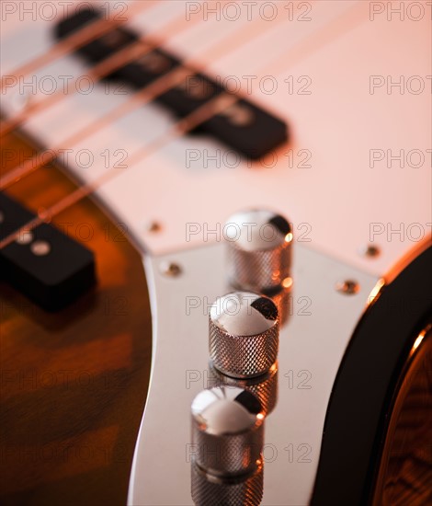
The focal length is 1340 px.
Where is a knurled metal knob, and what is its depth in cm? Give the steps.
Location: (243, 334)
Endpoints: (243, 377), (244, 292)
Size in the image = √((244 - 243)² + (377 - 292)²) = 85 px
Physical size ≈ 2.3 cm
Distance = focal length × physical size / size in the image = 1340 × 2.3 / 85 = 36.3 cm
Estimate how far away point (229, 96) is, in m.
0.455
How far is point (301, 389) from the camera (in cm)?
36.6
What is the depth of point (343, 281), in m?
0.397
